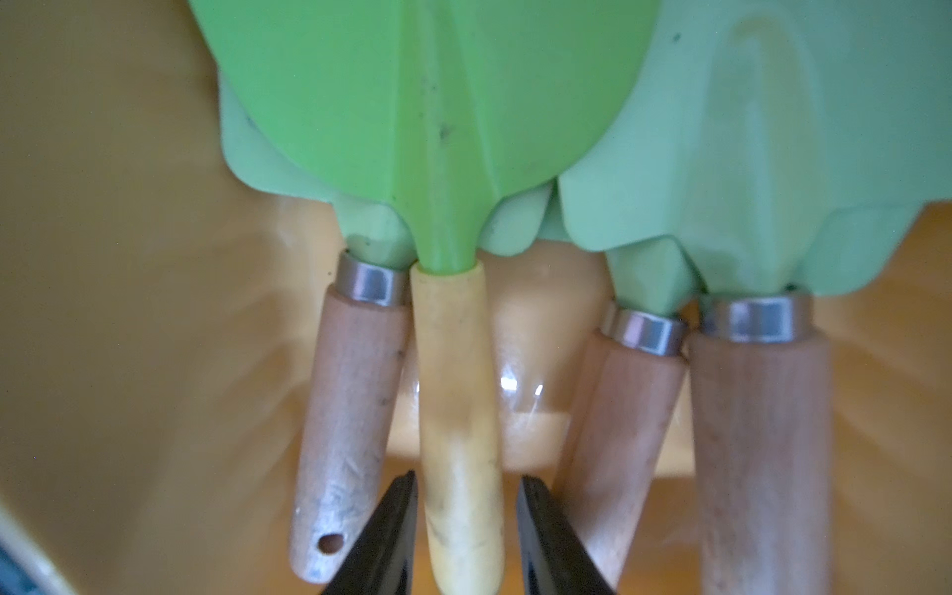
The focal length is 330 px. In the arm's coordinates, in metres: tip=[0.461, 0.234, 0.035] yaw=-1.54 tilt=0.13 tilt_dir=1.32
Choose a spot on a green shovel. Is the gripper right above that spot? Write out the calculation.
Green shovel: at (453, 360)
Going straight down, the gripper lands at: (467, 490)
Gap right in the picture ≈ -0.003 m
Gap up in the picture ≈ 0.042 m
Picture right, in the arm's axes = (cos(yaw), sin(yaw)) = (cos(-1.54), sin(-1.54)) = (0.031, -1.000)
Picture up, in the arm's axes = (-sin(yaw), cos(yaw)) = (1.000, 0.031)
Move = gap right × picture right + gap up × picture up = -0.003 × (0.031, -1.000) + 0.042 × (1.000, 0.031) = (0.042, 0.004) m
Target = tip + move = (0.461, 0.234) + (0.042, 0.004) = (0.503, 0.238) m
Length of the move = √(0.042² + 0.004²) = 0.042 m
Lined up (within 0.02 m)? 0.042 ≥ 0.02, so no
